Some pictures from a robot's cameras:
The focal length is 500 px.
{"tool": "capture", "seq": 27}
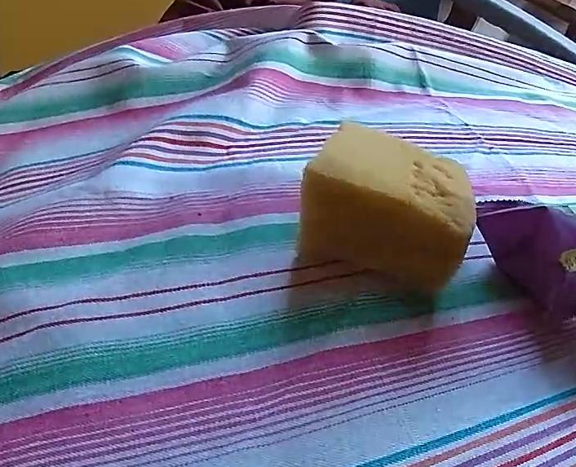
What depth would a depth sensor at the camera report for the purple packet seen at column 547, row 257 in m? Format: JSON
{"value_m": 0.171}
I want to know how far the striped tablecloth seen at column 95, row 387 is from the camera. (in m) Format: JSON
{"value_m": 0.135}
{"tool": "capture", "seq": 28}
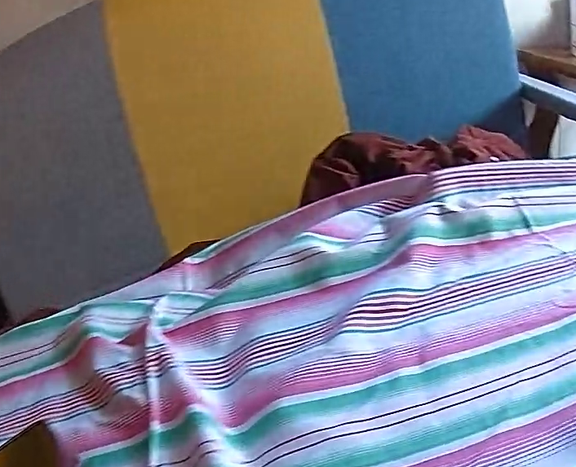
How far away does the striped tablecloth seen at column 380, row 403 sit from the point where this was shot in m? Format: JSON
{"value_m": 0.270}
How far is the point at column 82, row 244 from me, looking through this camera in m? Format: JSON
{"value_m": 0.917}
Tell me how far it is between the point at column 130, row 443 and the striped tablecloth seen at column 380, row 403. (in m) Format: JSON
{"value_m": 0.160}
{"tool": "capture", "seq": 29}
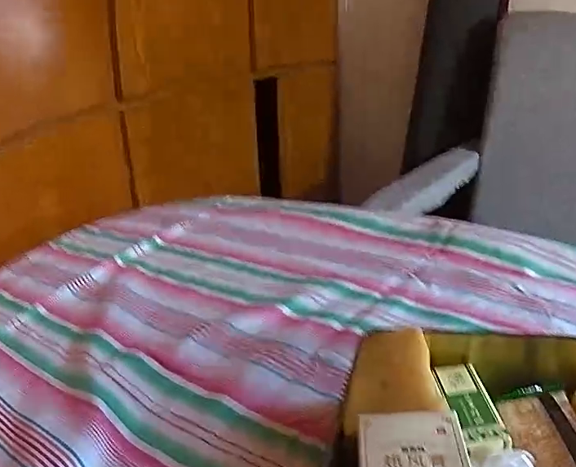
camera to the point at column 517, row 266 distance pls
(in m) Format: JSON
{"value_m": 0.471}
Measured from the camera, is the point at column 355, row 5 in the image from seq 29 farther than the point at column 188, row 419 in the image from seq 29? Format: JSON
{"value": true}
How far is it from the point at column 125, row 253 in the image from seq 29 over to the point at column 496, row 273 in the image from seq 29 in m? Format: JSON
{"value_m": 0.430}
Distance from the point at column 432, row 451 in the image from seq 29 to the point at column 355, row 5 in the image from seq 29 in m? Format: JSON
{"value_m": 1.378}
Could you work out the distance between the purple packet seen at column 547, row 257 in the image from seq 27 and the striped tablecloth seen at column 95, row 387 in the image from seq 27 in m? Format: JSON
{"value_m": 0.162}
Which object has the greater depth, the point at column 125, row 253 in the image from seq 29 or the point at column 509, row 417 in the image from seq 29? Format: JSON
{"value": "point at column 125, row 253 in the image from seq 29"}
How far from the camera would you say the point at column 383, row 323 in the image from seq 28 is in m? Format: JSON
{"value_m": 0.333}
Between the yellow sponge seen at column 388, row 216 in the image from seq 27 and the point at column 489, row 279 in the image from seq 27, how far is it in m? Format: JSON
{"value_m": 0.057}
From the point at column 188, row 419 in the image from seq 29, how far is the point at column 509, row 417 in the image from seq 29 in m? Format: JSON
{"value_m": 0.210}
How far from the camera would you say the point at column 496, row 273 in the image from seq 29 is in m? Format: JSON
{"value_m": 0.463}
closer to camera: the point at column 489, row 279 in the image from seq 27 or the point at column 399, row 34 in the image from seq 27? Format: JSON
{"value": "point at column 489, row 279 in the image from seq 27"}
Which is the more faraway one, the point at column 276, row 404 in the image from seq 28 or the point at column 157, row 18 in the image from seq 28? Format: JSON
{"value": "point at column 157, row 18 in the image from seq 28"}
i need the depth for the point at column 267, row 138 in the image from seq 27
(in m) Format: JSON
{"value_m": 0.248}
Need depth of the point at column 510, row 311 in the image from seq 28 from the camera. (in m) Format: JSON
{"value_m": 0.319}
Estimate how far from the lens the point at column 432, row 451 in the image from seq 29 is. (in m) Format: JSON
{"value_m": 0.205}
